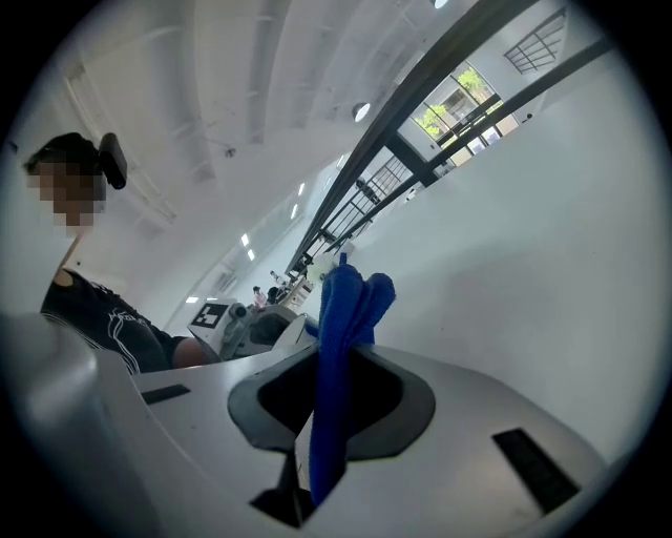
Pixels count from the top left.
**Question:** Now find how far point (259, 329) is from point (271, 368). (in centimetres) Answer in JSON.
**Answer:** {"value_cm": 20.1}

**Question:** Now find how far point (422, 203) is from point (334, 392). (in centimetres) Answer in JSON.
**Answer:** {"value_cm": 44.7}

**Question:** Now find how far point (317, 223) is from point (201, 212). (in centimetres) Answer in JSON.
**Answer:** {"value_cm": 347.9}

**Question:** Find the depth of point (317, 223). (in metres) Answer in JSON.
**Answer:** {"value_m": 1.127}

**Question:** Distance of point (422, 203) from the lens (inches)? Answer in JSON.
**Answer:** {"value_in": 14.8}

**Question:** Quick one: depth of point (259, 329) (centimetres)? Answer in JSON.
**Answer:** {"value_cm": 23.9}

